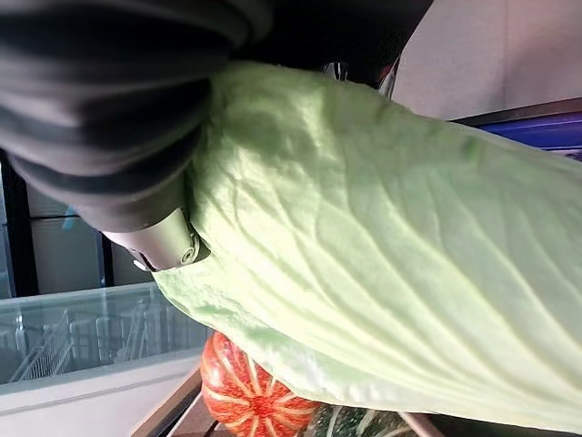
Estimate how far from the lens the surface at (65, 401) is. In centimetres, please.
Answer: 74.6 cm.
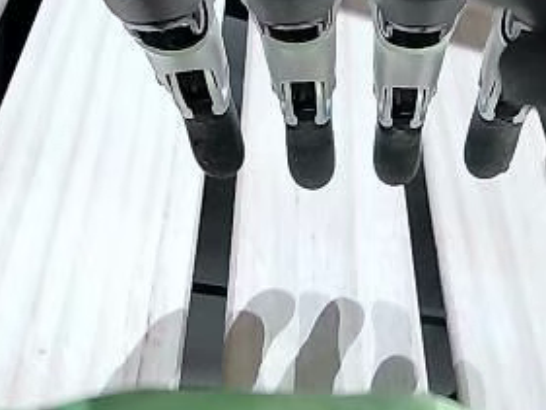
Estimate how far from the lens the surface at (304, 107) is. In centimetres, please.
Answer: 15.4 cm.
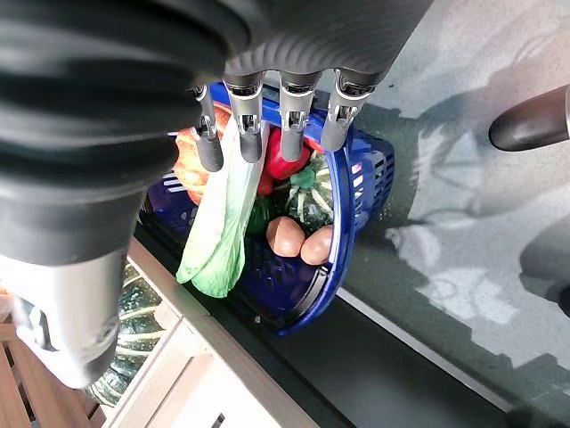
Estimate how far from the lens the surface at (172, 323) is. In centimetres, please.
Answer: 40.6 cm.
